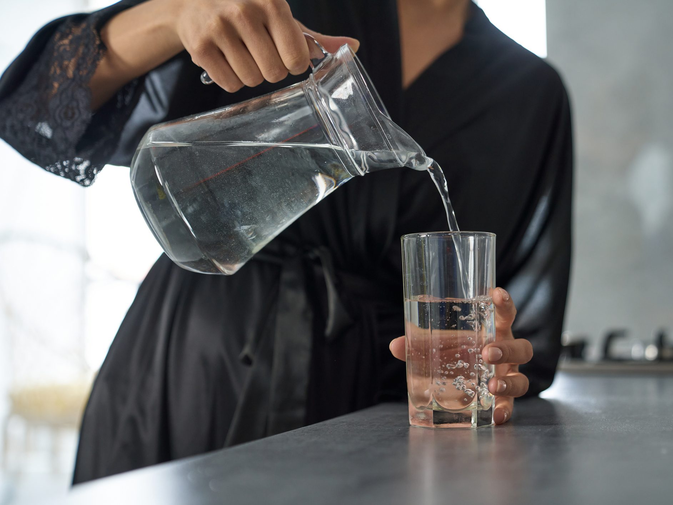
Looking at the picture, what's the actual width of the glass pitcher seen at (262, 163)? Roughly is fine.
13 centimeters
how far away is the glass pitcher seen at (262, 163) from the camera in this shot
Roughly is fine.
75 centimeters
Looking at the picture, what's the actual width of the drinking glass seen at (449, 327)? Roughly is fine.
6 centimeters
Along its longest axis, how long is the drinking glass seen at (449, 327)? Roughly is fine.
13 centimeters
